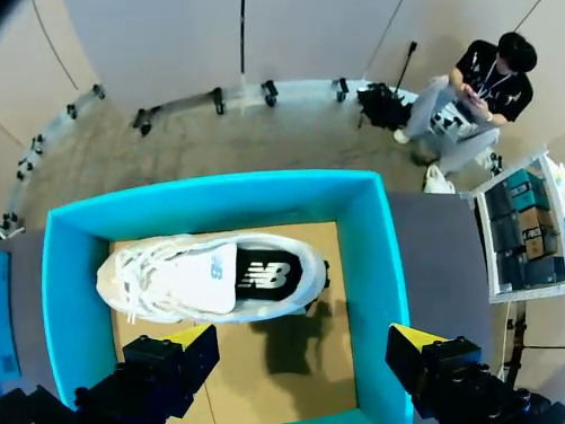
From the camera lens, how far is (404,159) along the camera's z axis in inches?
53.78

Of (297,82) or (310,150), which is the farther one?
(297,82)

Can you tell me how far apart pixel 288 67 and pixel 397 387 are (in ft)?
4.993

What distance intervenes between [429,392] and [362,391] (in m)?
0.249

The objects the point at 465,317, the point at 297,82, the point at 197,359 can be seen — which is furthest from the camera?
the point at 297,82

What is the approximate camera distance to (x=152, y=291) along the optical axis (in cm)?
19.5

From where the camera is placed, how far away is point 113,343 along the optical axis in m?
0.247

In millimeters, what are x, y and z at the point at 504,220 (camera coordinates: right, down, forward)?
(1361, -3, 989)

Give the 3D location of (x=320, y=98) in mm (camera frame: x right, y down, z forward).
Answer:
(244, -782, 1482)

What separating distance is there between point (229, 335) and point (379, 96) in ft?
5.344

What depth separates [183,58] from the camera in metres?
0.999

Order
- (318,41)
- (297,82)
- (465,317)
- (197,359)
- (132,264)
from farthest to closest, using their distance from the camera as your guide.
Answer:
(297,82) → (318,41) → (465,317) → (132,264) → (197,359)

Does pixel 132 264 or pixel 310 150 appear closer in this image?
pixel 132 264

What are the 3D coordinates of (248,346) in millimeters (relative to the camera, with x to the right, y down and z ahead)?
(-47, 172, 270)

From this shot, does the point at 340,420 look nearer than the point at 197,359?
No

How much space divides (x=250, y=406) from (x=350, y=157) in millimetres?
1305

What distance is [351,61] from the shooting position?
1.254 meters

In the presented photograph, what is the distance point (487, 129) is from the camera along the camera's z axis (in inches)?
32.61

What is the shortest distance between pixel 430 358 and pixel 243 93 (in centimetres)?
166.3

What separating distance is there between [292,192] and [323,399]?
276 mm

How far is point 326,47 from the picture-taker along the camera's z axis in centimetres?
113.7

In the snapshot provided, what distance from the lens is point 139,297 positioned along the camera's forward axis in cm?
19.4

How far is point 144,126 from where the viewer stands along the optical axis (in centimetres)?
125.9
